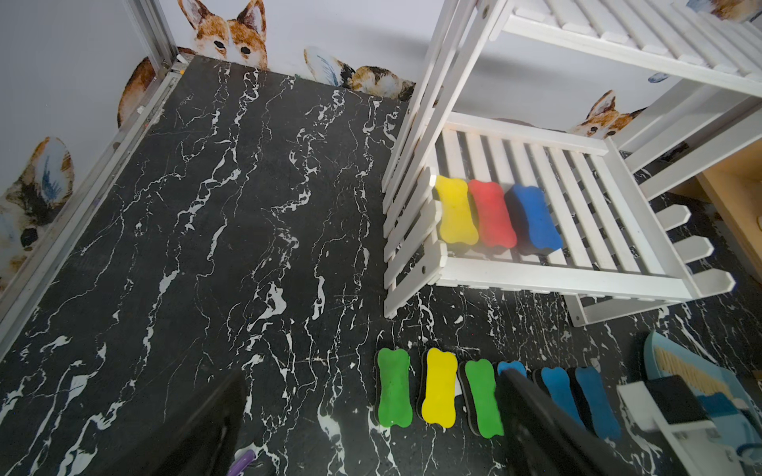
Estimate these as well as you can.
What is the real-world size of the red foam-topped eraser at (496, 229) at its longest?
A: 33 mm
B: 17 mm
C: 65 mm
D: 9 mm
C
